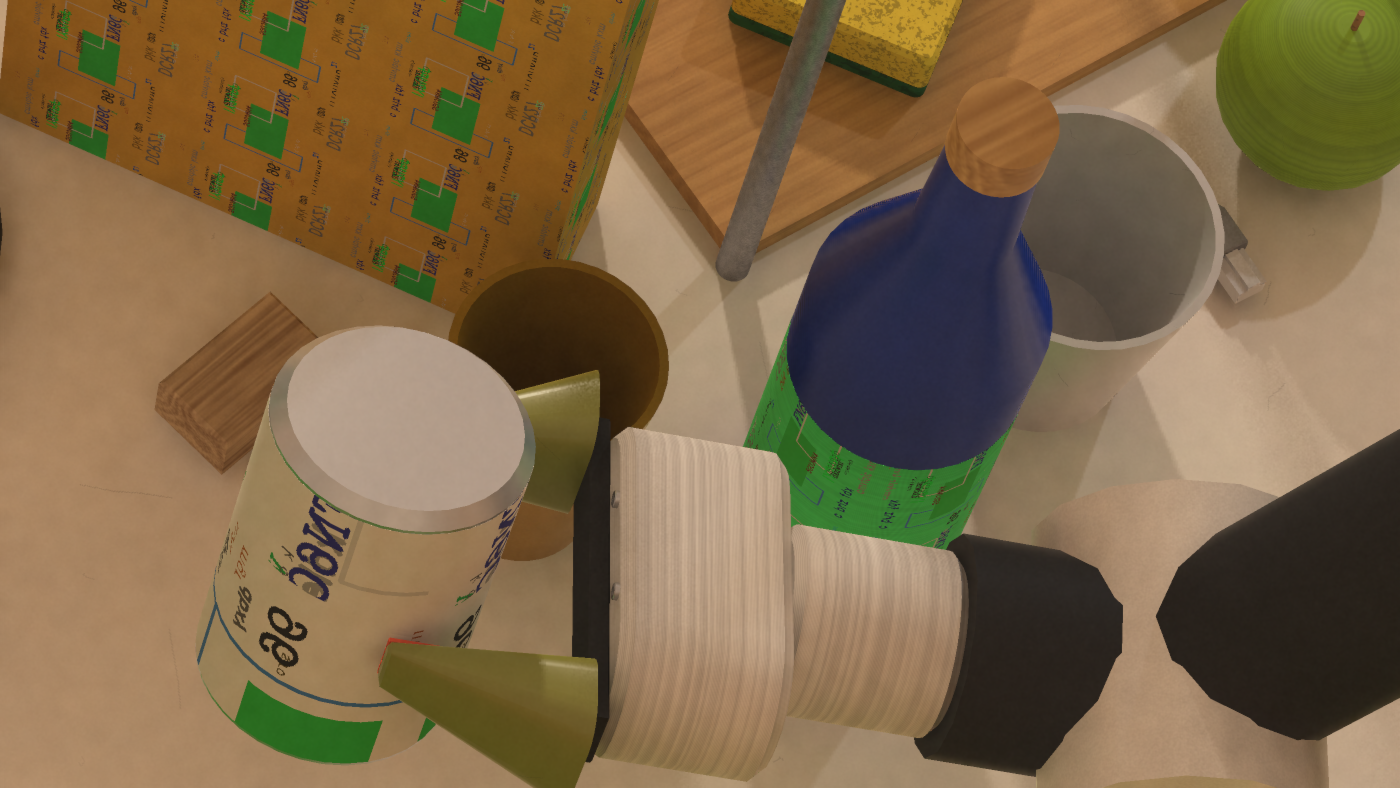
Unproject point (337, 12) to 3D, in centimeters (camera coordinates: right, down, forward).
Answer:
(-11.3, -11.9, 174.5)

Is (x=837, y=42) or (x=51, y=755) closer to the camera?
(x=51, y=755)

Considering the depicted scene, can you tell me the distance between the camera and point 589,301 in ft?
5.880

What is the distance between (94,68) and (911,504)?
12.44 inches

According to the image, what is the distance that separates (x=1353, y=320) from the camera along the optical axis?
6.345 ft

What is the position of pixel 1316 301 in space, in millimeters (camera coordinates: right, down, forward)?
(213, -32, 1935)

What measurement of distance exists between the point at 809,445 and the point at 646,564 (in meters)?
0.193

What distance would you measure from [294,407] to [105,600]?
1.071 feet

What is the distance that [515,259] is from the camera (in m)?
1.832

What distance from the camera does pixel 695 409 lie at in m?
1.878

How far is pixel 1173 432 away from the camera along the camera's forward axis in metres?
1.903

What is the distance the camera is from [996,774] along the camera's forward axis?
183.6 cm

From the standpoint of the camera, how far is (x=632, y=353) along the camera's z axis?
1.793 m

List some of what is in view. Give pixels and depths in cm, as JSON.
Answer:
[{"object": "block", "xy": [231, 382], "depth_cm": 183.0}]

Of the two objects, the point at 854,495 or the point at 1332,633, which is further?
the point at 854,495

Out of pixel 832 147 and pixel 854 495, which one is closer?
pixel 854 495

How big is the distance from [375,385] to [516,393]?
7.7 cm

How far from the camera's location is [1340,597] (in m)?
1.515
